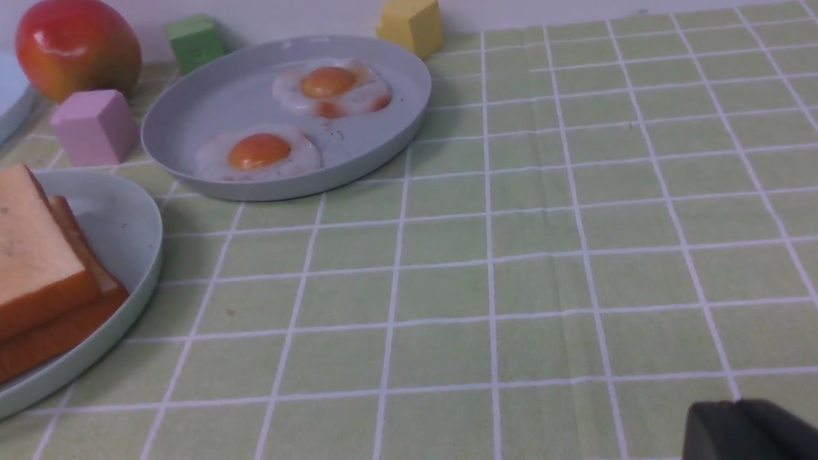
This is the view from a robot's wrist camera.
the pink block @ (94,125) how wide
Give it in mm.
Approximately 46 millimeters.

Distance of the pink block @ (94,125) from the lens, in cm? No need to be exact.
Approximately 43 centimeters.

